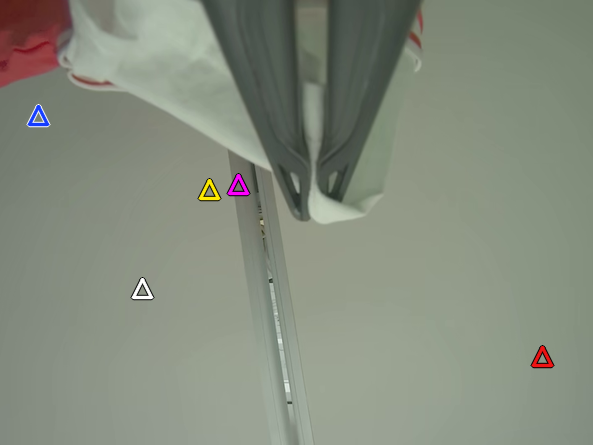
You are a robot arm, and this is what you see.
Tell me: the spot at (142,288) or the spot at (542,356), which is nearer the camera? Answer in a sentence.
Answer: Of the spot at (142,288) and the spot at (542,356), nearest the camera position is the spot at (542,356).
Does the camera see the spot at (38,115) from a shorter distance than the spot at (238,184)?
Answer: no
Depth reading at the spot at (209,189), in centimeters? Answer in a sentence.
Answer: In this image, the depth of the spot at (209,189) is roughly 47.8 centimeters.
